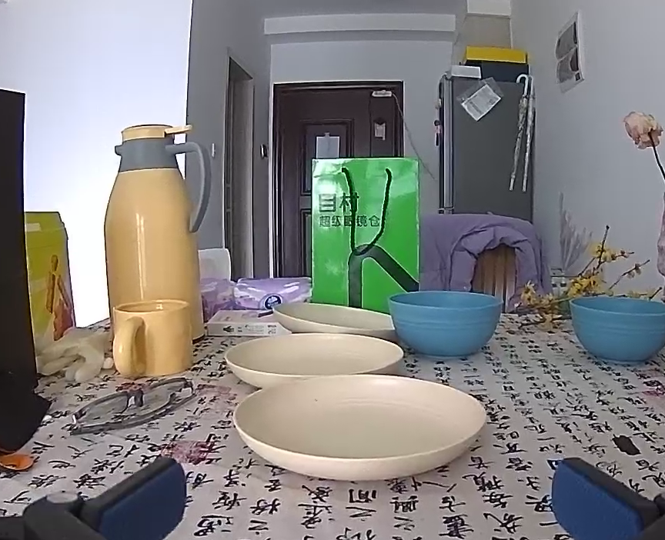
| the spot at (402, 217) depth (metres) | 0.893 |
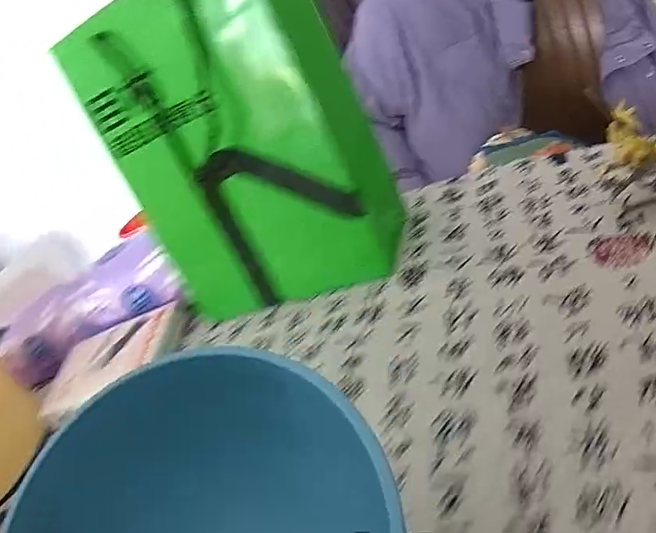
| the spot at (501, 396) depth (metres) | 0.281 |
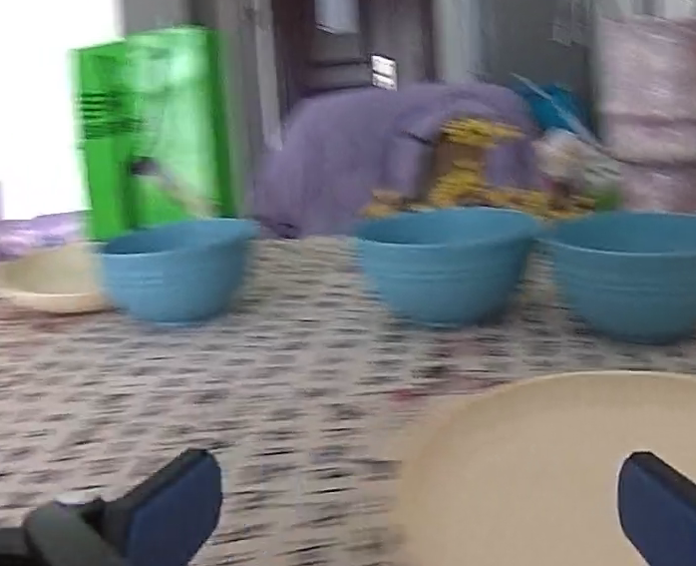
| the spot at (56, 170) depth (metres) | 3.059 |
